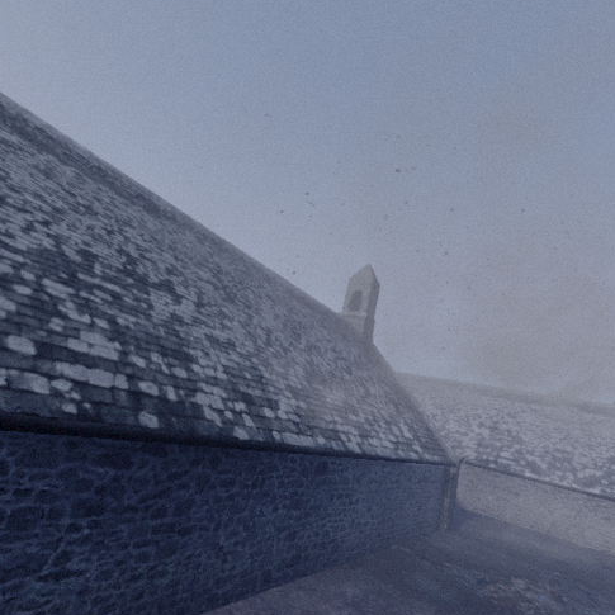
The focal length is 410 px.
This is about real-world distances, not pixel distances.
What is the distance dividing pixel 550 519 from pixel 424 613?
1980cm

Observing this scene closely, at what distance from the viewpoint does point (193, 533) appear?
7.21 metres

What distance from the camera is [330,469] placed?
35.2ft

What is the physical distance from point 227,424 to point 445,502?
15228 millimetres

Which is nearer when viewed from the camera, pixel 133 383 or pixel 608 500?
pixel 133 383

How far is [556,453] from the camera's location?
26.4 m

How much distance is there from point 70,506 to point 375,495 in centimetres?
975

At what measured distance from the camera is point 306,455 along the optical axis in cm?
984

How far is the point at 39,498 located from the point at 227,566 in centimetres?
404

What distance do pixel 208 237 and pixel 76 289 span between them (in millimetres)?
8109

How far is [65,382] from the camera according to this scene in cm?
565

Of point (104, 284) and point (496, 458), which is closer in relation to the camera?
point (104, 284)

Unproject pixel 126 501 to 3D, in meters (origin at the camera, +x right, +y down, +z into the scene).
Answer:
(-2.57, 2.76, 6.17)

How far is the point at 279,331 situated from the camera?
13407 mm

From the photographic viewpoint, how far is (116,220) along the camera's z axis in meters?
10.3

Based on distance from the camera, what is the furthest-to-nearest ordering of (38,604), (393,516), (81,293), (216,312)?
(393,516) > (216,312) > (81,293) > (38,604)

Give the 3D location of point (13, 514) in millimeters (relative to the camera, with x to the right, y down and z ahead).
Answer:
(-3355, 2360, 5050)

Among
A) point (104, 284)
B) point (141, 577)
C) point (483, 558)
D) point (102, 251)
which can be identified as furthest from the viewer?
point (483, 558)

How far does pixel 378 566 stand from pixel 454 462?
9.44m

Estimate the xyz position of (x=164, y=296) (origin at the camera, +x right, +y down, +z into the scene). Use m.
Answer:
(-3.17, -0.27, 9.31)

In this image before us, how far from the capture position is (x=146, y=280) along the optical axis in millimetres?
9210

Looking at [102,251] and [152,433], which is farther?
[102,251]

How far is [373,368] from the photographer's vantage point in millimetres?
20359
